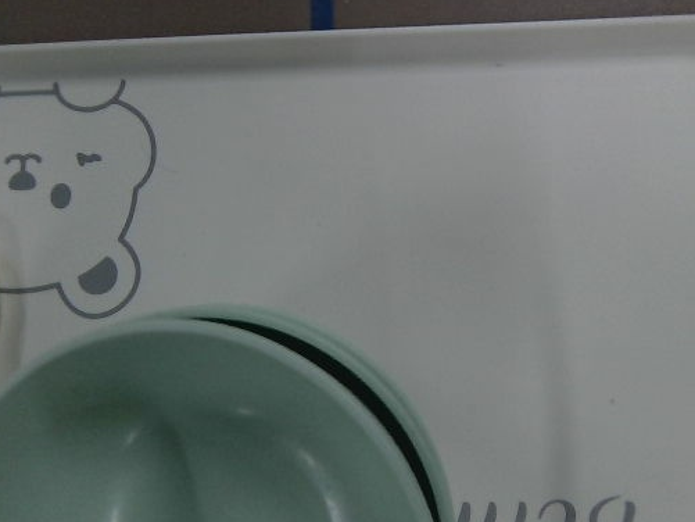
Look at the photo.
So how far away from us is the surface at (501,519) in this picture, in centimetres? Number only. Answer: 23.2
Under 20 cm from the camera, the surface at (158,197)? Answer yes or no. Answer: No
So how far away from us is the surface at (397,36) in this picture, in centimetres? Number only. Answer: 25.4
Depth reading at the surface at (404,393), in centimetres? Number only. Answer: 24.0
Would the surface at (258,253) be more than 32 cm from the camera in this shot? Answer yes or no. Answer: No
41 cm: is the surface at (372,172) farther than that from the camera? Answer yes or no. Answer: No
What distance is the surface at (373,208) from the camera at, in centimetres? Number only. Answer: 25.0
